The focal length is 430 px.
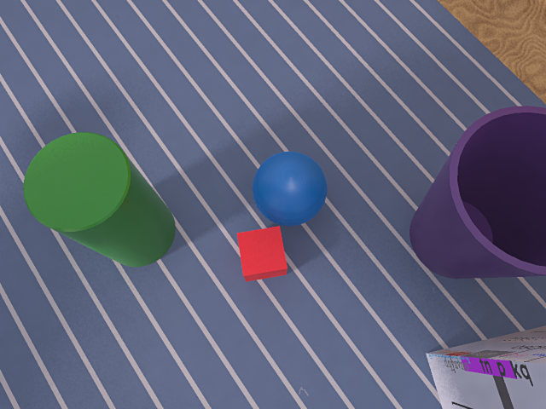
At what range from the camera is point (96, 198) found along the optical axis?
6.40 inches

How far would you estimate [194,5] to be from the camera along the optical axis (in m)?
0.290

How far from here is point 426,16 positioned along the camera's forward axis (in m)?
0.288

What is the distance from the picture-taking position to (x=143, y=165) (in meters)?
0.255

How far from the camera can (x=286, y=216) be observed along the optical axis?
0.711ft

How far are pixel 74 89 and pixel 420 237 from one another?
0.225 meters

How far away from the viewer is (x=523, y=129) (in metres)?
0.182

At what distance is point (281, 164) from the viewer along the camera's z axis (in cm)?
21.5

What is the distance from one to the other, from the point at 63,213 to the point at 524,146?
194 millimetres

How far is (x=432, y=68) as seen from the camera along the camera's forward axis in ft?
0.905

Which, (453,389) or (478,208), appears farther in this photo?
(478,208)

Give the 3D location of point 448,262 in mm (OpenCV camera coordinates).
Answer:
(82, 27, 201)

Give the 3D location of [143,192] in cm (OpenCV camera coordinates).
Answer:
(-5.5, -0.5, 18.3)

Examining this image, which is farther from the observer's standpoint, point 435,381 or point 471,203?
point 471,203

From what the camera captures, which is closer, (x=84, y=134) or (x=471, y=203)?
(x=84, y=134)

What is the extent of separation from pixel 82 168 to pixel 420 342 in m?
0.183

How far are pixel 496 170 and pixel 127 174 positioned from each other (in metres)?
0.172
